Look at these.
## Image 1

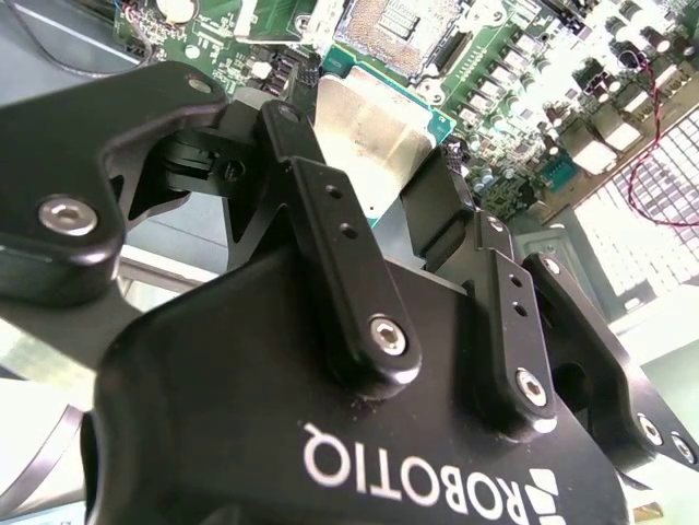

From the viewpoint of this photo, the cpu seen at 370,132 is 5.8 in away.
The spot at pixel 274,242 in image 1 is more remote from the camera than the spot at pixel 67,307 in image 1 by 1.4 in.
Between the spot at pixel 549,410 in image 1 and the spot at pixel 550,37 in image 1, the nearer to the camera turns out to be the spot at pixel 549,410 in image 1.
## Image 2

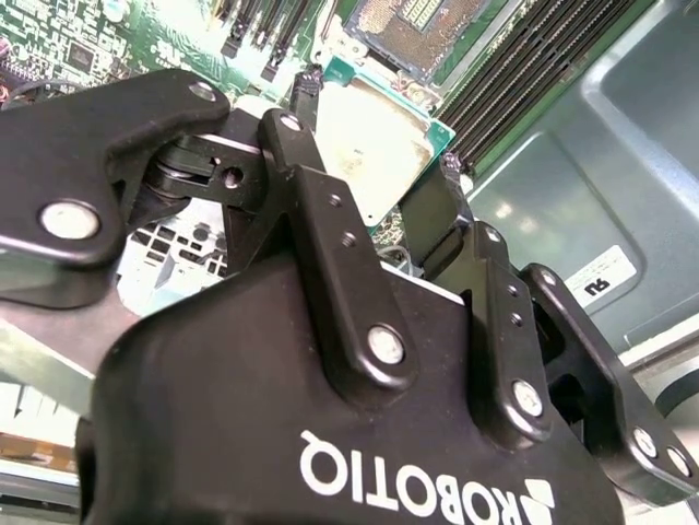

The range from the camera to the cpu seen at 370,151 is 6.1 in.
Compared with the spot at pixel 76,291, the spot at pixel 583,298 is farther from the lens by 4.4 in.
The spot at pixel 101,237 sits 2.5 in from the camera.
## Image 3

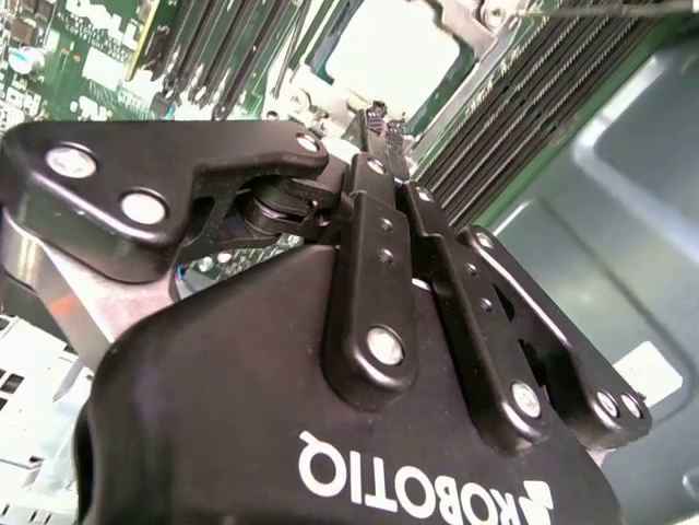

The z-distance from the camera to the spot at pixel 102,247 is 2.7 in.
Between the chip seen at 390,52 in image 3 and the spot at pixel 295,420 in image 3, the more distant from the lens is the chip seen at 390,52 in image 3.
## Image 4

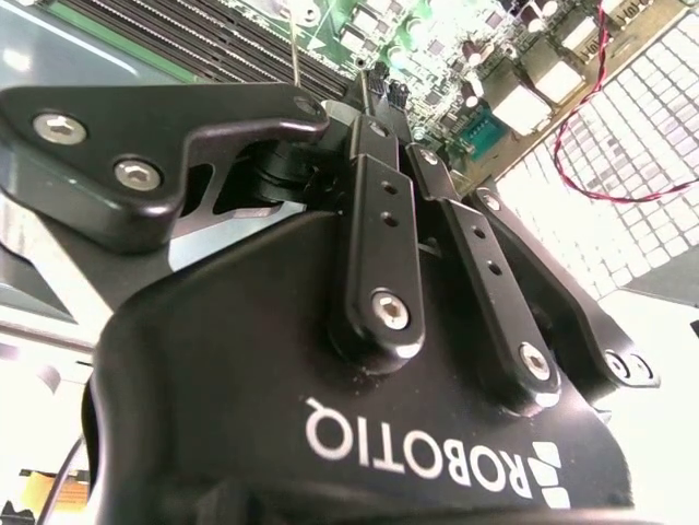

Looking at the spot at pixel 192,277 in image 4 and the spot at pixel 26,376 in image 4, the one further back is the spot at pixel 26,376 in image 4.
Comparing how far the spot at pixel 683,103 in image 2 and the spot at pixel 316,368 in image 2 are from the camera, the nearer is the spot at pixel 316,368 in image 2.
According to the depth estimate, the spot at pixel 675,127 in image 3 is 6.4 in from the camera.
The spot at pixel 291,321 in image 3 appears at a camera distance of 2.9 in.
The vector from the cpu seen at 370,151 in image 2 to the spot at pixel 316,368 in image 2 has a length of 4.1 in.
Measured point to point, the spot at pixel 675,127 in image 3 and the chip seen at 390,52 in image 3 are 4.4 in apart.
